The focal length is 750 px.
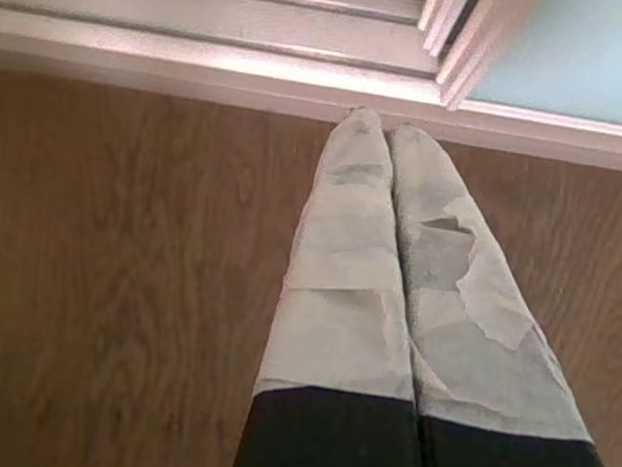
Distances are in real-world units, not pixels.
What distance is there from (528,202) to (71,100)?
42.0 cm

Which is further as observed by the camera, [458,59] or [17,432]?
[17,432]

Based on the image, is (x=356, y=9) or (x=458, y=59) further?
(x=356, y=9)

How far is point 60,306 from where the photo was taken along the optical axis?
632 millimetres

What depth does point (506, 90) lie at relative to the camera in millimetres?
528

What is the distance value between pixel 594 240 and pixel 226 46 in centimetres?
37.0

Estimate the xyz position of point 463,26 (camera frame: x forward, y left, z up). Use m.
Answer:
(0.469, -0.098, 0.135)

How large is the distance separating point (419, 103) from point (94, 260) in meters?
0.306

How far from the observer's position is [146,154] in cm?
64.5

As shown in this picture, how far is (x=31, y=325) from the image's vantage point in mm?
629

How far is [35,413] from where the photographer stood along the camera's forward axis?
2.048ft

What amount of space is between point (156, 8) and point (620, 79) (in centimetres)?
35.4

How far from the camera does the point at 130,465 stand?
2.048 feet

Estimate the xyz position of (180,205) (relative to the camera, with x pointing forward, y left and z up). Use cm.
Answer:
(64.3, 11.5, 2.5)

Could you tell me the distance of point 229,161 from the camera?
25.50 inches

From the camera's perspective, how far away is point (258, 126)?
651 mm

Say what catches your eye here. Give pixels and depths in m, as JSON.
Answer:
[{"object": "wood floor", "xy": [31, 253], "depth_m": 0.634}, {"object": "bottom track", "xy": [31, 9], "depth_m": 0.579}]
